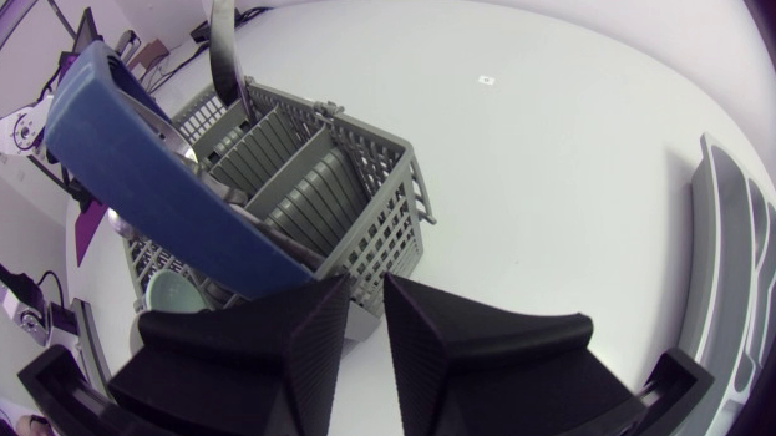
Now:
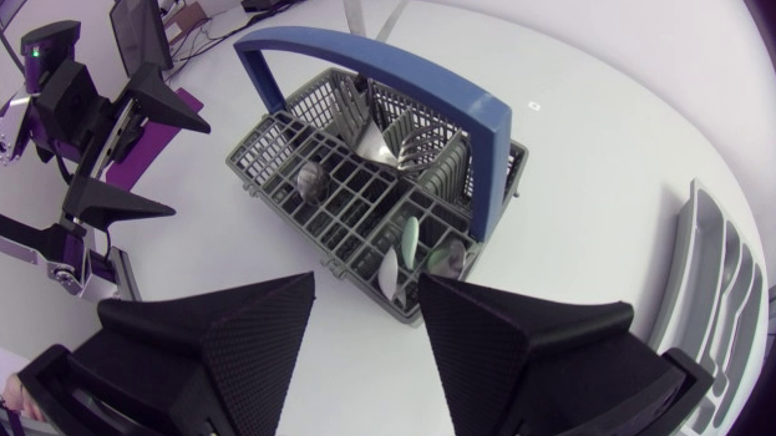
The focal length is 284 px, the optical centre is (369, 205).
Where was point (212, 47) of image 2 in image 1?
[163, 83]
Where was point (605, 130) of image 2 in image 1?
[583, 93]
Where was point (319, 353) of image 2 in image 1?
hidden
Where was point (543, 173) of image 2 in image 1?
[506, 160]
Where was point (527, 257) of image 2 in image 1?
[491, 280]
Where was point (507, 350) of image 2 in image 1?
on the gripper
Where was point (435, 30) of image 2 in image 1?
[370, 22]
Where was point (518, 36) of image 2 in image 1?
[465, 10]
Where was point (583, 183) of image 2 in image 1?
[563, 164]
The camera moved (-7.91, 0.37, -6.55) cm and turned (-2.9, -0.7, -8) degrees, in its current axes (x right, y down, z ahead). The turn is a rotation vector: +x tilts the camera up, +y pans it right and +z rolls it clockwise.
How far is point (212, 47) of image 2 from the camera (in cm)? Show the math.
Match in image 1: (163, 83)
Lens distortion: too large to triangulate
Depth ≈ 75.2 cm
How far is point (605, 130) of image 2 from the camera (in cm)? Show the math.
Match in image 1: (583, 93)
Lens distortion: too large to triangulate
Depth ≈ 30.3 cm
